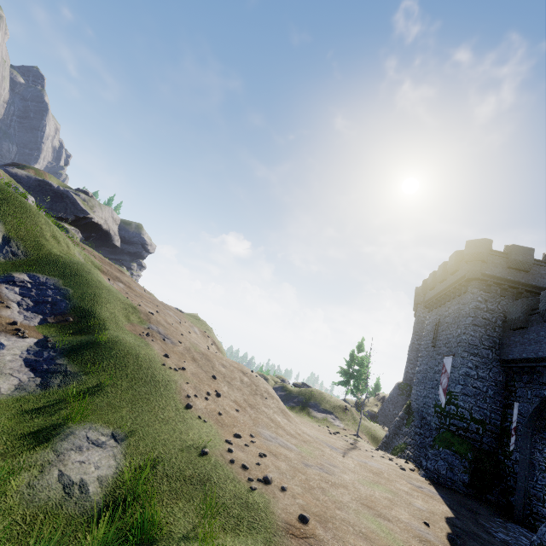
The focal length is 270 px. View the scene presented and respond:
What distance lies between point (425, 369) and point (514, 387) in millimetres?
8452

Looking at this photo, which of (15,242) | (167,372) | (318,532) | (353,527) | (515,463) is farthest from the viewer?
(15,242)

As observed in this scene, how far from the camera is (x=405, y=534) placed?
8.38m

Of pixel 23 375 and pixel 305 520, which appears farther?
pixel 23 375

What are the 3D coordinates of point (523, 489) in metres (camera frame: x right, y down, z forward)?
(13.28, 11.47, 14.48)

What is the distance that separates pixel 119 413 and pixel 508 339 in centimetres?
2316

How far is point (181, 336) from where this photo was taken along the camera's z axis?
773 inches

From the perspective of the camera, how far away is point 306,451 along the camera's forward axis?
12.9m

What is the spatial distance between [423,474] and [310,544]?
1508 cm

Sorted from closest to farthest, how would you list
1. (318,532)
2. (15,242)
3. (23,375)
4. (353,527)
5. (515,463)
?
(318,532) < (353,527) < (23,375) < (515,463) < (15,242)

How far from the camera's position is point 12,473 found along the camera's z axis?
617 cm

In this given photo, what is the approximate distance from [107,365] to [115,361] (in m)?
0.46

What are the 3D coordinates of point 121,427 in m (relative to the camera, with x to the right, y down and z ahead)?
(-4.77, 4.87, 8.59)

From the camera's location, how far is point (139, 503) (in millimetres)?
6574

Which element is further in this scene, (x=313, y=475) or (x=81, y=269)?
(x=81, y=269)

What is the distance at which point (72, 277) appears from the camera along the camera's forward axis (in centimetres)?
1816

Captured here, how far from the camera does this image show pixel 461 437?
703 inches

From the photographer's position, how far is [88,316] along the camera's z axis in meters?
14.9

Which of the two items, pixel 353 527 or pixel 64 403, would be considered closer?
pixel 353 527

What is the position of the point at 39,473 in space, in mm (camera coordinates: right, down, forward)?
(-5485, 4723, 6418)

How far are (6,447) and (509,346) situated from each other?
25.1m

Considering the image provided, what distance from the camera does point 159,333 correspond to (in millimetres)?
17672

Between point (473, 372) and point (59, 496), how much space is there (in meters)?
22.8
